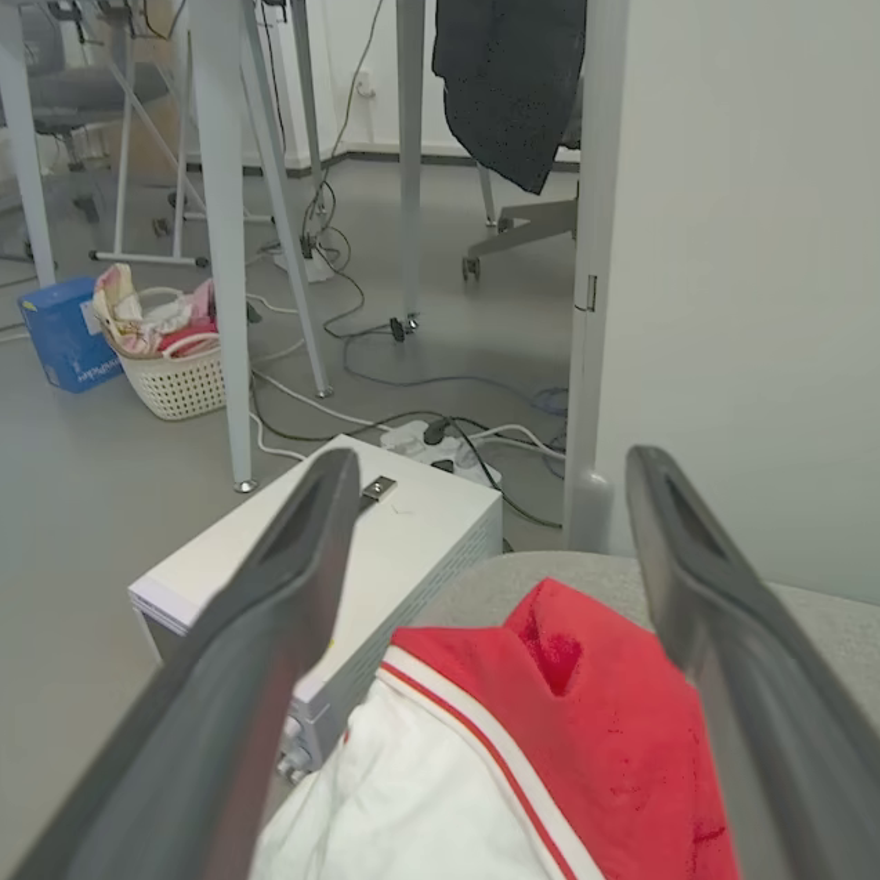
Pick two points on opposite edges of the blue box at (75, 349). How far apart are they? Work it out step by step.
Physical size ≈ 20.9 cm
Edge pixels: (54, 284), (88, 387)
Apparent size = √((88 - 54)² + (387 - 284)²) = 108 px
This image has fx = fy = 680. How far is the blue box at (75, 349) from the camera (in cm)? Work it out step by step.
Depth = focal length · physical size / apparent size = 680 · 20.9 / 108 = 131.6 cm
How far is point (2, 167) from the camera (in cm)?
249.8
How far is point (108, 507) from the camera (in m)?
1.065
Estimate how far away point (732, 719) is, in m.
0.068
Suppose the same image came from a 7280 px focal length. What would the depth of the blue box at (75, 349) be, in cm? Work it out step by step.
Depth = focal length · physical size / apparent size = 7280 · 20.9 / 108 = 1408.8 cm
